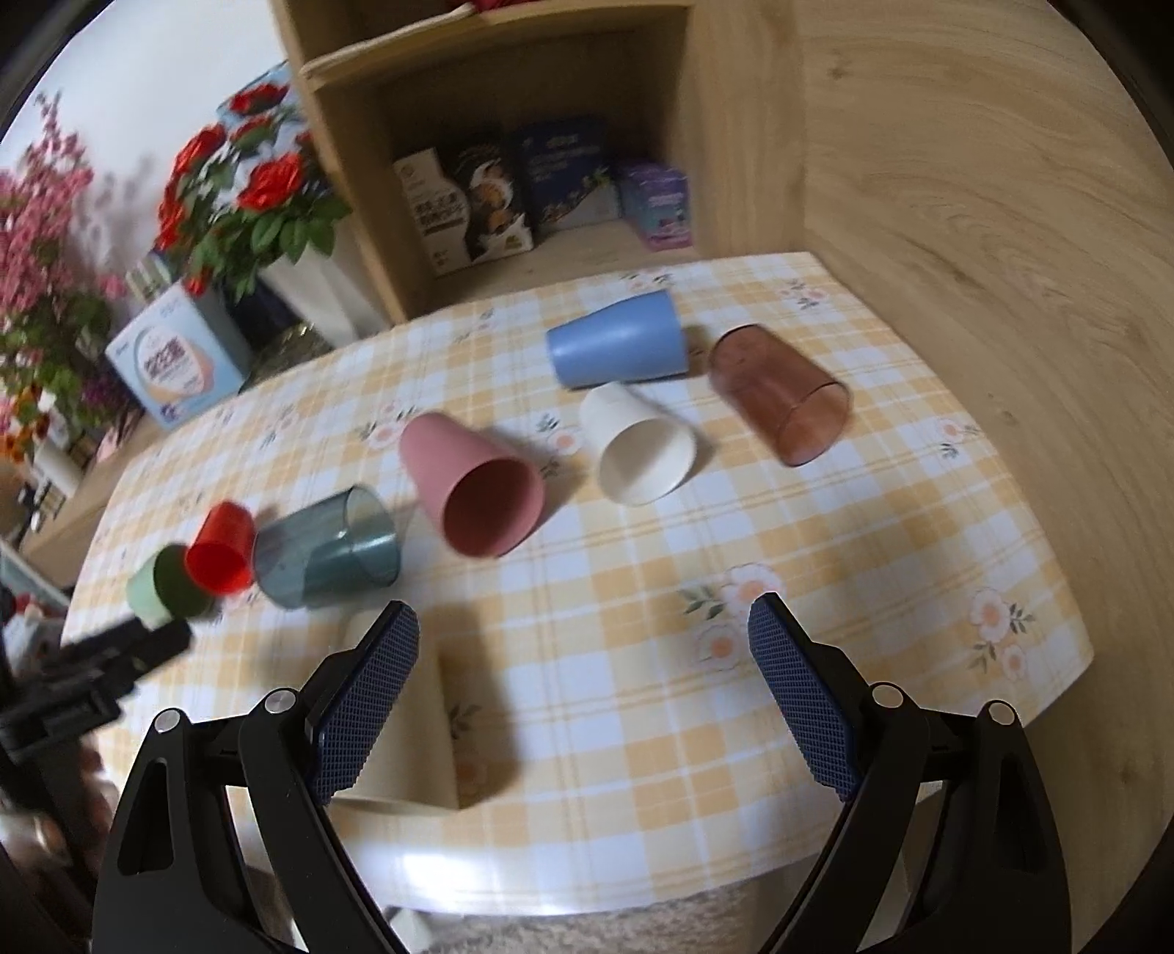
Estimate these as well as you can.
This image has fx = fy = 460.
Input: To bring the translucent brown tumbler toward the matte pink cup located at <483, 494>, should the gripper drag it rightward in the image?
A) yes
B) no
Output: B) no
Input: If the translucent brown tumbler and the matte pink cup located at <483, 494> were accidentally swapped, on which side of the matte pink cup located at <483, 494> would the translucent brown tumbler then be, right or left?
A) left
B) right
Output: A) left
